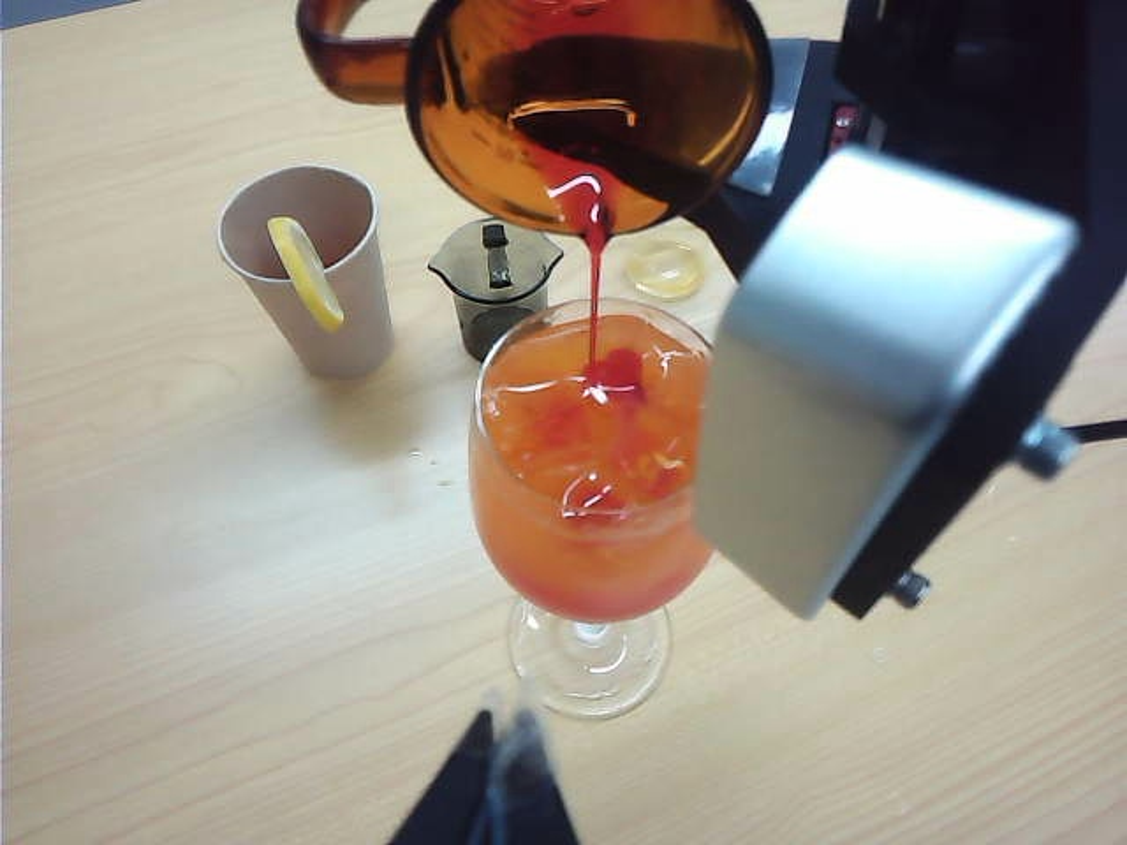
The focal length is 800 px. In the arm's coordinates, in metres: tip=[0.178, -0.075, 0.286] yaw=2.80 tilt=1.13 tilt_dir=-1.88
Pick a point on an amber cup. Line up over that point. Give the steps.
Amber cup: pixel (590, 88)
Spot straight below the gripper: below the picture
Gap right in the picture ≈ 0.009 m
Gap up in the picture ≈ 0.115 m
Picture right, in the arm's axes = (cos(yaw), sin(yaw)) = (cos(2.80), sin(2.80)) = (-0.942, 0.335)
Picture up, in the arm's axes = (-sin(yaw), cos(yaw)) = (-0.335, -0.942)
Move = gap right · picture right + gap up · picture up = 0.009 · (-0.942, 0.335) + 0.115 · (-0.335, -0.942) = (-0.047, -0.105) m
New position = tip + move = (0.178, -0.075) + (-0.047, -0.105) = (0.131, -0.180) m
Distance to move = √((-0.047)² + (-0.105)²) = 0.115 m
Lined up before the move (within 0.02 m)? 0.115 ≥ 0.02, so no
